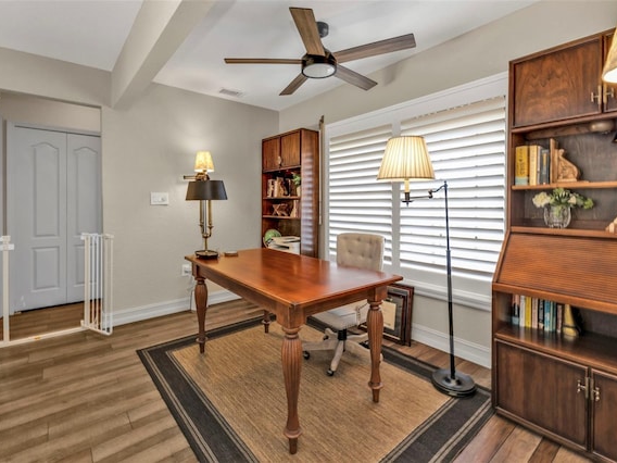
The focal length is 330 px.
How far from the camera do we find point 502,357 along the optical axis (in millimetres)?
1972

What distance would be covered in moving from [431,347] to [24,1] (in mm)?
4035

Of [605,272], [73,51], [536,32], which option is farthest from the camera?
[73,51]

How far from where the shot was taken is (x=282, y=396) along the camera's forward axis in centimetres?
219

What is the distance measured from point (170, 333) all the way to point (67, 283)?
6.61 ft

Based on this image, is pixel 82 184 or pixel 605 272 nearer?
pixel 605 272

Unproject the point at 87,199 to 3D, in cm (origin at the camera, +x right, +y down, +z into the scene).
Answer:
(-292, -42, 431)

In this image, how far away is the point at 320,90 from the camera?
154 inches

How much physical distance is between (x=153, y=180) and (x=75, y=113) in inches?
63.4

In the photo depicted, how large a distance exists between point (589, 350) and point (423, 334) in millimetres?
1358

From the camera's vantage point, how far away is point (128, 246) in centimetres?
357

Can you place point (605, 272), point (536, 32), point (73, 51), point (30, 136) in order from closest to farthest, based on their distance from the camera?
1. point (605, 272)
2. point (536, 32)
3. point (73, 51)
4. point (30, 136)

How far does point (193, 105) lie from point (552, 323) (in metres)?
4.03

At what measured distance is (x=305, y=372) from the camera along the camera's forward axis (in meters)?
2.49

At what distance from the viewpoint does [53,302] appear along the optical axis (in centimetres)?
415

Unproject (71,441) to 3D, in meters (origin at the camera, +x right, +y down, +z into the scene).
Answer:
(-1.29, 1.15, 1.78)

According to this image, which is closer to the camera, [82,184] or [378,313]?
[378,313]

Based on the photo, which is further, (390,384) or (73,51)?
(73,51)

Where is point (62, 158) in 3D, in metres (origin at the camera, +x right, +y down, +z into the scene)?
(-3.11, -0.92, 4.12)

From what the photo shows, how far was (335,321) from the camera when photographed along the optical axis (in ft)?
7.80

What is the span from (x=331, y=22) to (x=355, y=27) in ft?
0.66

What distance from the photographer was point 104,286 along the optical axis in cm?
341

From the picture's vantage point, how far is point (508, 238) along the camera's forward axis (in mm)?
2134
